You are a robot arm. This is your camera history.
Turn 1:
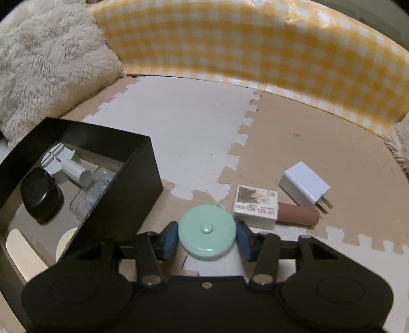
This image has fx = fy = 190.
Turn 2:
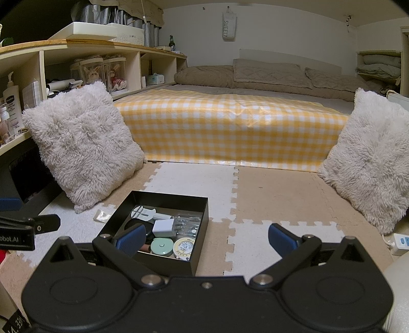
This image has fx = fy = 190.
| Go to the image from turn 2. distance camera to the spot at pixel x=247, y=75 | 148.9 cm |
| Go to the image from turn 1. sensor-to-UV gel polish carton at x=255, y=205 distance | 16.1 cm |
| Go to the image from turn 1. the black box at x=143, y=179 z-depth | 15.1 cm |
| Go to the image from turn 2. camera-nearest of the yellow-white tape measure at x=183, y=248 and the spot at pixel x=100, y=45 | the yellow-white tape measure at x=183, y=248 |
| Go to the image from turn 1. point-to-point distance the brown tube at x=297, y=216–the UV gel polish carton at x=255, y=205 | 4.3 cm |
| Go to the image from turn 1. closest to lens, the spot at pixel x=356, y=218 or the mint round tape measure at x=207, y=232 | the mint round tape measure at x=207, y=232 |
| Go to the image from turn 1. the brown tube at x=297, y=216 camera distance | 15.9 cm |
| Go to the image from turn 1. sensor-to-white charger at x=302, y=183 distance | 17.5 cm |
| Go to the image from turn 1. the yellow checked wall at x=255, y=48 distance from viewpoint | 29.1 cm |
